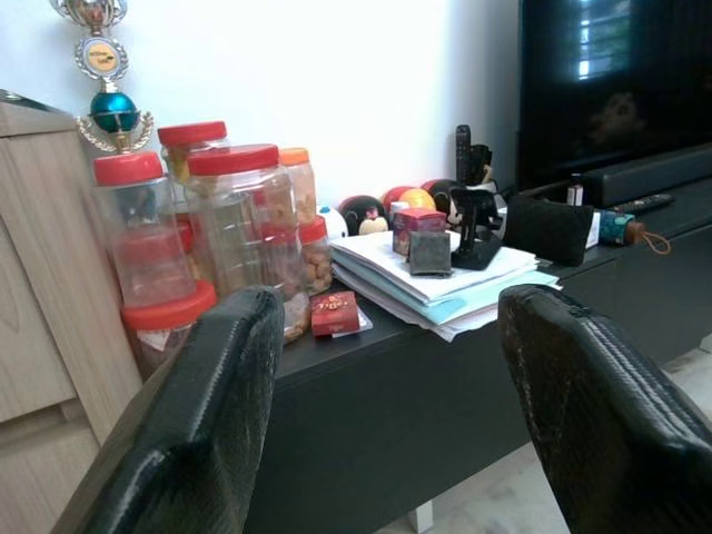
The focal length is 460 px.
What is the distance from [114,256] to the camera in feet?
1.594

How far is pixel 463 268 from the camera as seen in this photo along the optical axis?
685 mm

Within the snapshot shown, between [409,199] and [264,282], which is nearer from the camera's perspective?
[264,282]

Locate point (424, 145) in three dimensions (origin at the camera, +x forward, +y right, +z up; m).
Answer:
(1.045, 0.149, 0.270)

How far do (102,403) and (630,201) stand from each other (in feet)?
3.691

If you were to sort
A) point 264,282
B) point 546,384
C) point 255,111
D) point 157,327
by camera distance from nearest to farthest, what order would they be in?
point 546,384 < point 157,327 < point 264,282 < point 255,111

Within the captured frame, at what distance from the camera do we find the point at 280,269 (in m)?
0.617

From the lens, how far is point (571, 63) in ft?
3.192

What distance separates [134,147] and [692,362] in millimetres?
1570

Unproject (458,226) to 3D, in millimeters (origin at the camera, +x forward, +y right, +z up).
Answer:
(988, 216, 79)

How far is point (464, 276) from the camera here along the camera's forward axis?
66.1 centimetres

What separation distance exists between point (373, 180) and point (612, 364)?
96.4 cm

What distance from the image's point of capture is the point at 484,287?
644mm

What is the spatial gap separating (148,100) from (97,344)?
0.588 m

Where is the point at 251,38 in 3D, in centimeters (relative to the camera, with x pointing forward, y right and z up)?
(81.0, -19.2, 40.0)

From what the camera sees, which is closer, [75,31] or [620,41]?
[75,31]

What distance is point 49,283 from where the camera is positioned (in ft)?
0.828

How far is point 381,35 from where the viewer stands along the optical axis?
915 mm

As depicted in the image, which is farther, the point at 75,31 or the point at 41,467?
the point at 75,31

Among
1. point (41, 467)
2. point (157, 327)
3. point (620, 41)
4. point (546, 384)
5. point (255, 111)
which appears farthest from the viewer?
point (620, 41)

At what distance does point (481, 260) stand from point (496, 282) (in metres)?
0.043

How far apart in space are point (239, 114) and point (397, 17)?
38.2cm

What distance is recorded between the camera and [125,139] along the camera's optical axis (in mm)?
734
